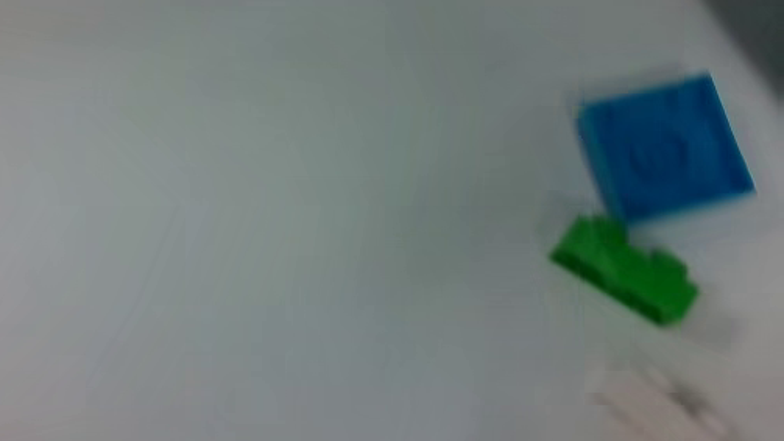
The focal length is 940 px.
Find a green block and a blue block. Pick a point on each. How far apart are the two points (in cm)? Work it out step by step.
Green block: pixel (627, 268), depth ≈ 22.1 cm
Blue block: pixel (663, 151), depth ≈ 23.5 cm
Gap in the image plane ≈ 3.1 cm
Depth gap = 23.5 − 22.1 = 1.4 cm
Straight-line distance = √(gap in the image plane² + depth gap²) = √(3.1² + 1.4²) = 3.4 cm
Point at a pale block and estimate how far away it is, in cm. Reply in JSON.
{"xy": [667, 416], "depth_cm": 22.2}
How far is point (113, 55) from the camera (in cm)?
26.3
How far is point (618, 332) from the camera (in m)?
0.233
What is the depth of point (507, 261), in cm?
24.0
